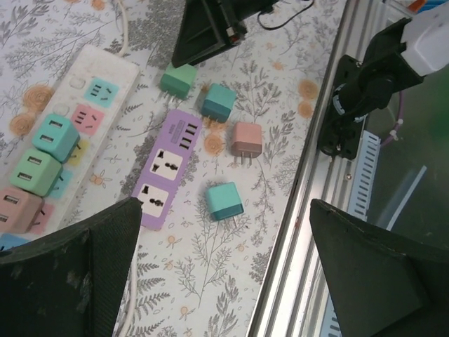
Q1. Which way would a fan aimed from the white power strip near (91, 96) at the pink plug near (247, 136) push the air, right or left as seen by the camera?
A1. right

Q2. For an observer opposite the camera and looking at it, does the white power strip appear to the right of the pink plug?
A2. yes

